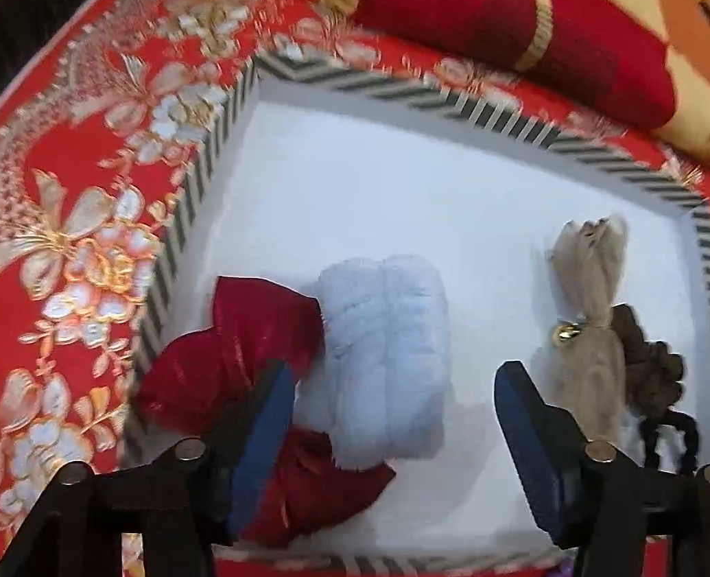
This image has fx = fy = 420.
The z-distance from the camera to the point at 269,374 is 113 mm.
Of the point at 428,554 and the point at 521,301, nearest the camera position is the point at 428,554.
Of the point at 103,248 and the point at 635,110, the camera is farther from the point at 635,110.
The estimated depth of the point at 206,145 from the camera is 173 mm.
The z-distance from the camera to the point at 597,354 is 171 mm.
